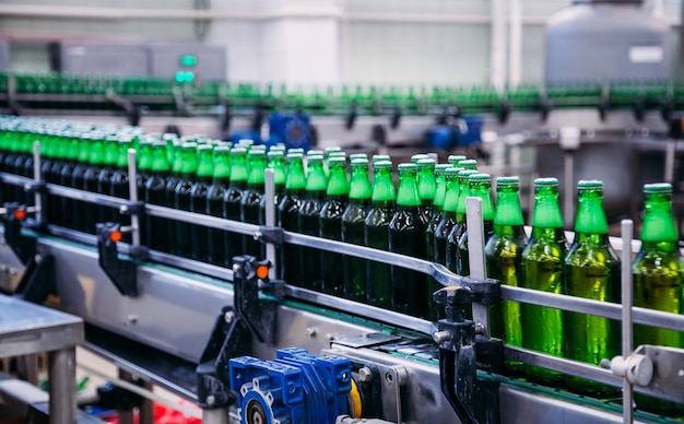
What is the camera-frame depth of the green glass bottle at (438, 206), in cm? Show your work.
Opposite edges: (446, 163), (427, 259)
True size across the view ≈ 13.4 cm
Size in pixels = √((446 − 427)² + (259 − 163)²) = 98 px
Focal length ≈ 1740 px
Distance from the camera = focal length × true size / size in pixels = 1740 × 13.4 / 98 = 237.9 cm
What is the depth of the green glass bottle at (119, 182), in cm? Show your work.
Opposite edges: (125, 136), (123, 240)
True size across the view ≈ 19.0 cm
Size in pixels = √((125 − 123)² + (240 − 136)²) = 104 px
Distance from the camera = focal length × true size / size in pixels = 1740 × 19.0 / 104 = 317.9 cm
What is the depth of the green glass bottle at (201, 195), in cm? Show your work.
Opposite edges: (203, 144), (197, 259)
True size across the view ≈ 19.3 cm
Size in pixels = √((203 − 197)² + (259 − 144)²) = 115 px
Distance from the camera = focal length × true size / size in pixels = 1740 × 19.3 / 115 = 292.0 cm
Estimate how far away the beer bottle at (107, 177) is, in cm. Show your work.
Opposite edges: (110, 134), (102, 222)
True size across the view ≈ 16.4 cm
Size in pixels = √((110 − 102)² + (222 − 134)²) = 88 px
Distance from the camera = focal length × true size / size in pixels = 1740 × 16.4 / 88 = 324.3 cm
